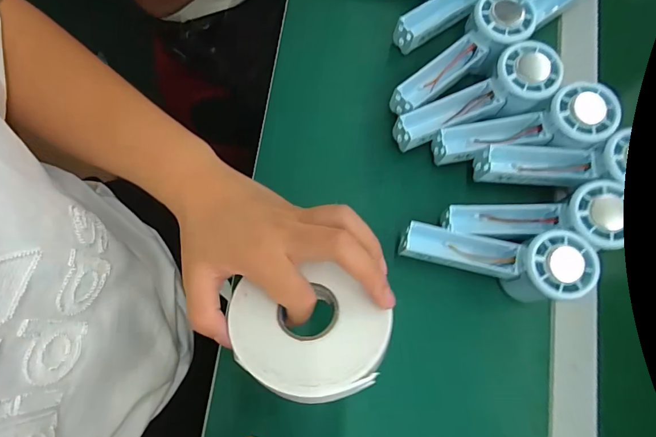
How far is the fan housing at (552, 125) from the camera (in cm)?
36.9
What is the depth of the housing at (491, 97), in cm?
37.7
